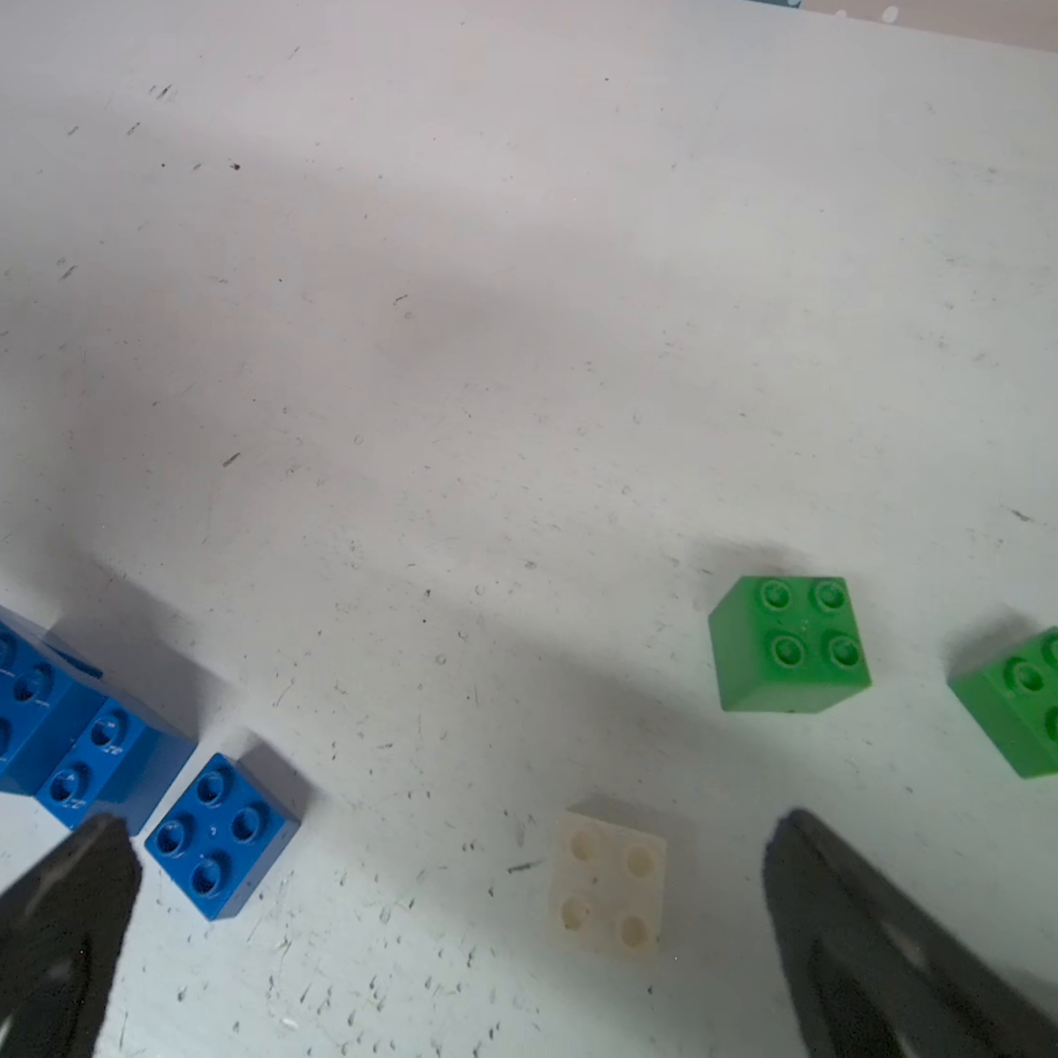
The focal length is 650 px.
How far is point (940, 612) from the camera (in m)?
0.23
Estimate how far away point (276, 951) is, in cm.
19.8
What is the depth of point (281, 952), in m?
0.20
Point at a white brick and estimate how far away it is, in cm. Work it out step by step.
Pixel: (610, 895)
Edge pixels: (550, 878), (665, 887)
Apparent span = √((665 − 550)² + (887 − 878)²) = 115 px
True span ≈ 3.2 cm
Depth = focal length × true span / apparent span = 650 × 3.2 / 115 = 18.1 cm
